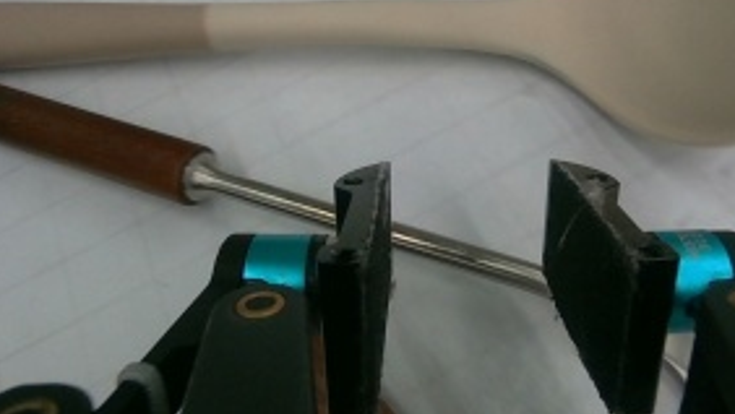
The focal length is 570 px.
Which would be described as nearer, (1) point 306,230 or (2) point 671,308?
(2) point 671,308

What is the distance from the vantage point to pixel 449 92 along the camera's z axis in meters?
0.166

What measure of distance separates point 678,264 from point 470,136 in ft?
0.319

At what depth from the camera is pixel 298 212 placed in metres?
0.153

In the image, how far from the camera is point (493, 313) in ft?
0.458

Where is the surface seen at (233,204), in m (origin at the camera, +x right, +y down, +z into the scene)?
(-0.038, -0.001, 0.167)

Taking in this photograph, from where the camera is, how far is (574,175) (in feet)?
0.290

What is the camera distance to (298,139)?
170mm

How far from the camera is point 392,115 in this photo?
0.548ft

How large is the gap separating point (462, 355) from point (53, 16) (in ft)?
0.546

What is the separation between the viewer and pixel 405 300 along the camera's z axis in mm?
146

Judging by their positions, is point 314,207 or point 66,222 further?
point 66,222

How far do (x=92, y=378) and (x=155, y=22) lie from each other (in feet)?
0.341

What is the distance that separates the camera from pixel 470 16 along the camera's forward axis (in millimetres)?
156

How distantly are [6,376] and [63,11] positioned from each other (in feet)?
0.369

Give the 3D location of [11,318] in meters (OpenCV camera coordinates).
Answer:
(-0.099, 0.031, 0.168)

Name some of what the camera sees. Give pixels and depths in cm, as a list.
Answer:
- beige long-handled silicone ladle [694,6]: 13.1 cm
